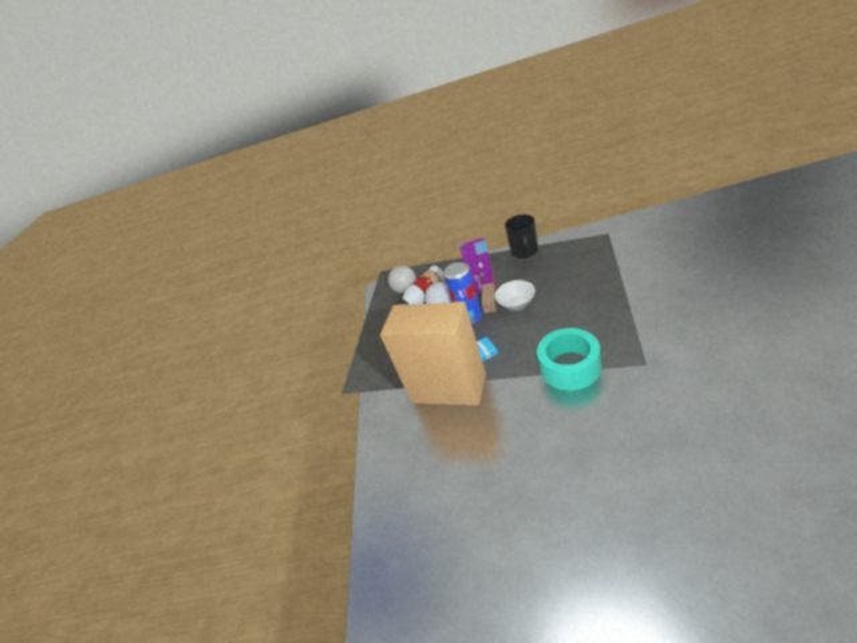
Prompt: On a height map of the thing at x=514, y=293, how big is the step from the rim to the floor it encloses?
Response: 2.8 centimeters

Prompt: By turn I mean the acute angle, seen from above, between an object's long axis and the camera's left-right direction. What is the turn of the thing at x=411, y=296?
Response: 47 degrees

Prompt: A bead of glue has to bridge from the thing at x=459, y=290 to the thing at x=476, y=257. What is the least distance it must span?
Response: 4.8 centimeters

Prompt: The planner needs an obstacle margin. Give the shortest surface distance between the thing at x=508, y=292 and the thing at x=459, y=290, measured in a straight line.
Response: 3.6 centimeters

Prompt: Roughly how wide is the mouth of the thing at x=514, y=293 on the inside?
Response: 8.1 centimeters

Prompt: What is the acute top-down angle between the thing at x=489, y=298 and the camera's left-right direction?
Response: 84 degrees

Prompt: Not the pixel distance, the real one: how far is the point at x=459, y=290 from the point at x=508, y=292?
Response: 14.3 centimeters

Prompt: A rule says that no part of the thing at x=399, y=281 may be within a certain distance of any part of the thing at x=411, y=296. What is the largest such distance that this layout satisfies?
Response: 1.0 centimeters

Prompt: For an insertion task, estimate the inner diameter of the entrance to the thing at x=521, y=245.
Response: 6.8 centimeters

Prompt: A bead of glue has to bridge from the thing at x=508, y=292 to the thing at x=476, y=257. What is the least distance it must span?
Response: 3.6 centimeters

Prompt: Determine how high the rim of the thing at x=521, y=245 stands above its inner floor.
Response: 7.3 centimeters

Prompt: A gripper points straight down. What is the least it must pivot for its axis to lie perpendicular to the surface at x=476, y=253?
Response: 90 degrees

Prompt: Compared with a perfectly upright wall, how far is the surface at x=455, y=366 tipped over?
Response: 0 degrees

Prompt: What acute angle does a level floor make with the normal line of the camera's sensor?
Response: 39 degrees

